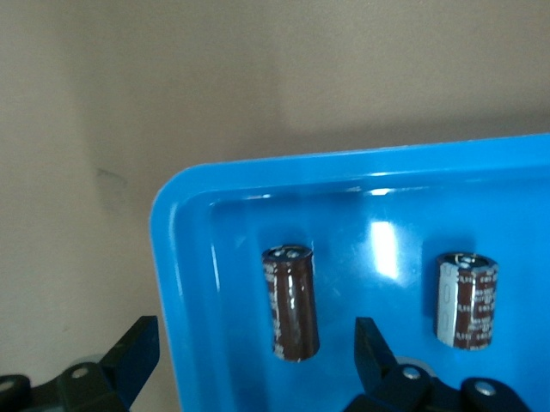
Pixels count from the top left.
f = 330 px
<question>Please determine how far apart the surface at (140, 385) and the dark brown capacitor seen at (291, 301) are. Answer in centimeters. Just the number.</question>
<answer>8.2</answer>
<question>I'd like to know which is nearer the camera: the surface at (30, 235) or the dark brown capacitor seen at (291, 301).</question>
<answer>dark brown capacitor seen at (291, 301)</answer>
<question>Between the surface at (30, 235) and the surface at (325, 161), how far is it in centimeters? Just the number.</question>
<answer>20.5</answer>
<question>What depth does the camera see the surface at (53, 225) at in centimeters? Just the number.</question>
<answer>22.1</answer>
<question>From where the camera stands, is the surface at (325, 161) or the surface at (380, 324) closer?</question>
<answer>surface at (325, 161)</answer>
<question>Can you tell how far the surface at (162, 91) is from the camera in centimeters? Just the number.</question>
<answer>19.5</answer>
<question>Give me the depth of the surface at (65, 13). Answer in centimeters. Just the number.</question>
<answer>19.2</answer>
